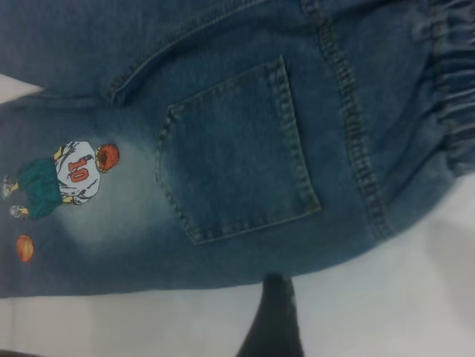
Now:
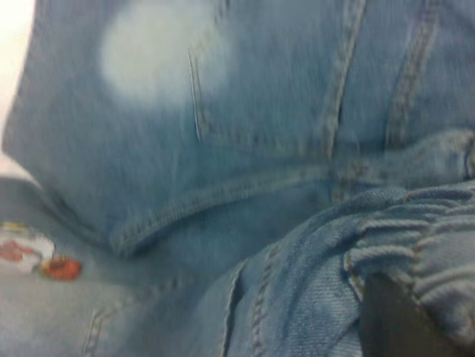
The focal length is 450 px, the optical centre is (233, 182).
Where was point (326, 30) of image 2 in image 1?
out of view
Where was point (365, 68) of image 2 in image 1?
out of view
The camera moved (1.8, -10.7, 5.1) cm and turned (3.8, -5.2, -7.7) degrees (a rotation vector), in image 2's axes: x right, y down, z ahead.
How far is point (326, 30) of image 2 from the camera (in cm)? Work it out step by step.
Same point in image 1: out of view, so can't triangulate
Depth ≈ 27.6 cm
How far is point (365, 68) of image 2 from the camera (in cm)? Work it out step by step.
Same point in image 1: out of view, so can't triangulate
Depth ≈ 25.7 cm
